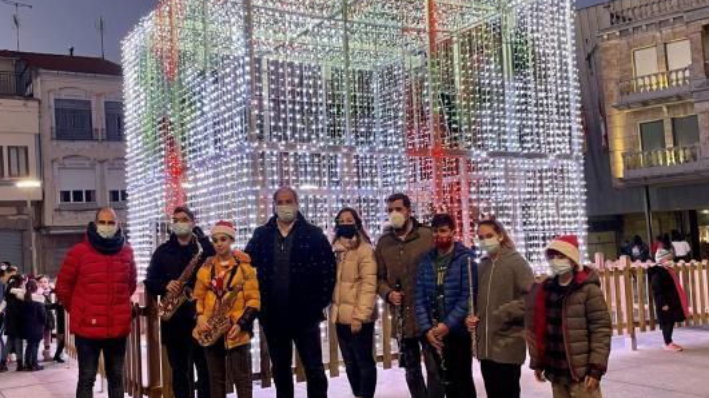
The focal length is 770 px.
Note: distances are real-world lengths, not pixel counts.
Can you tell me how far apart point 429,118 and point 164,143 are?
4366 millimetres

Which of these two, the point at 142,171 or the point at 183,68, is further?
the point at 142,171

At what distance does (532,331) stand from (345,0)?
21.8 ft

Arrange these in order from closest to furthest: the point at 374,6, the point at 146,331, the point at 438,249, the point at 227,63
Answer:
the point at 438,249
the point at 146,331
the point at 227,63
the point at 374,6

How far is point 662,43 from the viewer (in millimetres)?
30129

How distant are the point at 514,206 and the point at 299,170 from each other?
11.8ft

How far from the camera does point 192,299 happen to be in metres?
5.89

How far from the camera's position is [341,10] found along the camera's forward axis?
11.1 m

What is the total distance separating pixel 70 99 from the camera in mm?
31951

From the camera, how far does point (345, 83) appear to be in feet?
36.0

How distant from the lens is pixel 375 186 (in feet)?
37.5

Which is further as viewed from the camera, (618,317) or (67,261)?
(618,317)

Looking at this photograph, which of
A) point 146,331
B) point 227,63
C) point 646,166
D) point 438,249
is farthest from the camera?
point 646,166

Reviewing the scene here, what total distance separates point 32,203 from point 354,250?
28298 mm

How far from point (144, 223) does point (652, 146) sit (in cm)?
2411

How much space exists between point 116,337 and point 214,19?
17.2 feet

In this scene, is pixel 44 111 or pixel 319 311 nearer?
pixel 319 311

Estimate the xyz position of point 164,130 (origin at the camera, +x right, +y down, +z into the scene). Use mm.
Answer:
(-2898, -1051, 11684)

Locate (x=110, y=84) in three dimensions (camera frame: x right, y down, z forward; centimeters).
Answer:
(-1052, -492, 3288)

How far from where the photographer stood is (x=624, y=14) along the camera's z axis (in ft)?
105

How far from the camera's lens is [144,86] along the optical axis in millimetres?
12486

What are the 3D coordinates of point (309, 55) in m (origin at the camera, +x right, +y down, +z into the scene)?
(-0.74, -2.35, 12.48)

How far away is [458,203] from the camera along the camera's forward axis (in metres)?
12.1
